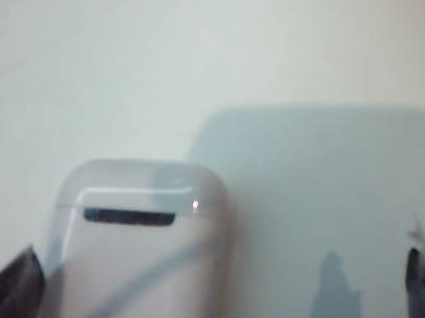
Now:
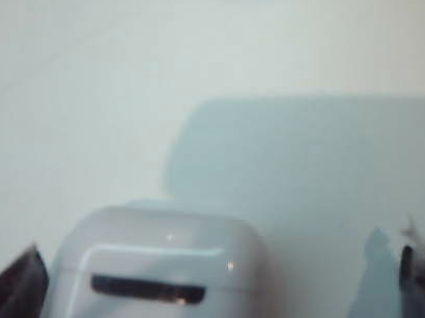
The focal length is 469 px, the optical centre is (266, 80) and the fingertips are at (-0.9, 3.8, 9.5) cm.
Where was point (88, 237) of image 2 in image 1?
[81, 182]
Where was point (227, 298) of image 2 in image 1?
[192, 221]
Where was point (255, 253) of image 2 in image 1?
[217, 190]
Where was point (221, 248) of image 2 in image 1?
[189, 187]
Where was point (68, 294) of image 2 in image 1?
[66, 223]
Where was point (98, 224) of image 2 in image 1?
[89, 172]
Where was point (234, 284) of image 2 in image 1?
[198, 213]
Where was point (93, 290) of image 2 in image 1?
[86, 219]
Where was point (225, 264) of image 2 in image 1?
[192, 199]
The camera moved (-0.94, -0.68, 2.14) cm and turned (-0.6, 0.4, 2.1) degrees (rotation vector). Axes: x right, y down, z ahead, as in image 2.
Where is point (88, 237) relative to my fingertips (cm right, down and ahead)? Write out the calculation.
Match in image 1: (81, 182)
Lens distortion: small
Corrected for the turn = (81, 182) rotated by (0.6, -0.4, -2.1) degrees = (81, 184)
Parallax in y = 184 - 237 = -53 px
Pixels from centre = 184 - 80 = 104 px
Depth = (focal length * move down - pixels from centre * move ahead) / parallax = (469 * (-0.68) - 104 * 2.14) / (-53) = (-318.92 - 222.56) / (-53) = -541.48 / (-53) = 10.2 cm
Right of the camera = (x - centre x) * depth / focal length = (88 - 266) * 10.2 / 469 = -3.9 cm
Down from the camera = (y - centre y) * depth / focal length = (237 - 80) * 10.2 / 469 = 3.4 cm
Offset = (right, down, depth) - fingertips = (-3.9, 3.4, 10.2) - (-0.9, 3.8, 9.5) = (-3.0, -0.4, 0.7) cm
If I closed now, would that point be between the fingertips? maybe
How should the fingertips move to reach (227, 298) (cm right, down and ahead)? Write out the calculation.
Match in image 1: (192, 221)
Lens distortion: small
Corrected for the turn = (192, 221) rotated by (0.6, -0.4, -2.1) degrees = (194, 218)
Parallax in y = 218 - 298 = -80 px
Pixels from centre = 218 - 80 = 138 px
Depth = (focal length * move down - pixels from centre * move ahead) / parallax = (469 * (-0.68) - 138 * 2.14) / (-80) = (-318.92 - 295.32) / (-80) = -614.24 / (-80) = 7.7 cm
Right of the camera = (x - centre x) * depth / focal length = (227 - 266) * 7.7 / 469 = -0.6 cm
Down from the camera = (y - centre y) * depth / focal length = (298 - 80) * 7.7 / 469 = 3.6 cm
Offset = (right, down, depth) - fingertips = (-0.6, 3.6, 7.7) - (-0.9, 3.8, 9.5) = (0.3, -0.2, -1.8) cm
If I closed now, would that point be between the fingertips? maybe
